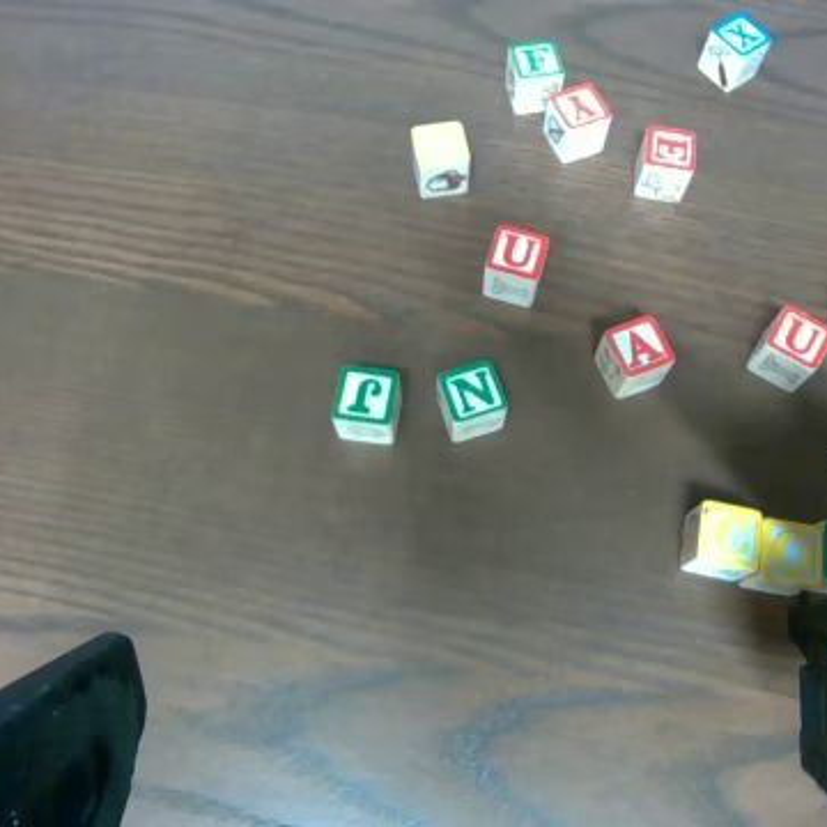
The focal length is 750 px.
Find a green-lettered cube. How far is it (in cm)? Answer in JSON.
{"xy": [371, 393], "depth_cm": 37.4}
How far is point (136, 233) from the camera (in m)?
0.438
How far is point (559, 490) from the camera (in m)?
0.392
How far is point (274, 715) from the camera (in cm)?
34.5
